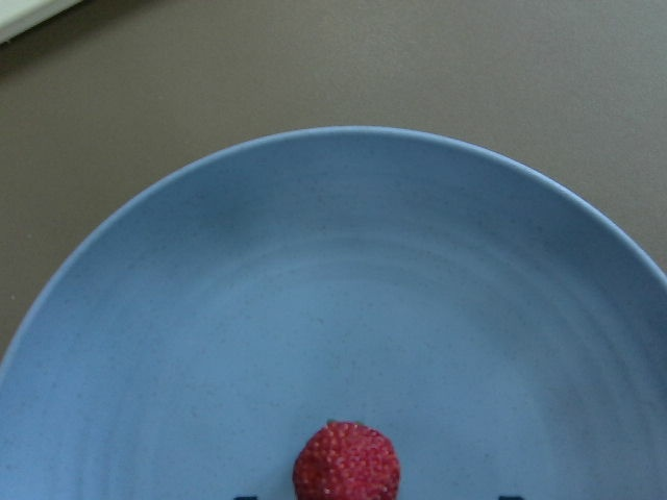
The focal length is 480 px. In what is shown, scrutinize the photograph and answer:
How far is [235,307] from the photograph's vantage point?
17.2cm

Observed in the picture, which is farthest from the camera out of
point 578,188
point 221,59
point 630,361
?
point 221,59

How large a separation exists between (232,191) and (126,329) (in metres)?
0.059

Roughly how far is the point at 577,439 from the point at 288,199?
0.401 ft

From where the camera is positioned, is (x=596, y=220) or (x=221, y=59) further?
(x=221, y=59)

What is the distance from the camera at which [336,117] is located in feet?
0.618

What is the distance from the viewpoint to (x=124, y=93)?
19.8 cm

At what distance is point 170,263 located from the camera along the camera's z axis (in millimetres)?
163

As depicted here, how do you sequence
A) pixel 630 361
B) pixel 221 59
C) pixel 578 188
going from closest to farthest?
pixel 630 361 → pixel 578 188 → pixel 221 59

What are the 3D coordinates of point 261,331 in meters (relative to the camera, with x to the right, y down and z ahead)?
(-0.026, 0.030, 0.171)

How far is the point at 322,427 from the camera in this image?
0.163 meters

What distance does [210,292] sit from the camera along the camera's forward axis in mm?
170

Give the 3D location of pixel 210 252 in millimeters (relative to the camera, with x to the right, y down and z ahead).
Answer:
(-43, 1, 167)

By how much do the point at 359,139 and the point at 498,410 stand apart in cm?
10.1

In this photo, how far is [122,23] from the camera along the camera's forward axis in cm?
20.4

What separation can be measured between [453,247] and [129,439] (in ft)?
0.418

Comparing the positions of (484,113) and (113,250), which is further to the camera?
(484,113)

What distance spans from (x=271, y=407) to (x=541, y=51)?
167 mm

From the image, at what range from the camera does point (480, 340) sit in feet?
0.541

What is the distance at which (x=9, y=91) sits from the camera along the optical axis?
0.665 feet

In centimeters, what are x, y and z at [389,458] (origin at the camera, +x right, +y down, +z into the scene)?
(1.8, 6.8, 15.6)

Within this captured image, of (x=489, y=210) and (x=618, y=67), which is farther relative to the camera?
(x=618, y=67)

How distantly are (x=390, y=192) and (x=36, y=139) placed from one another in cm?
14.8
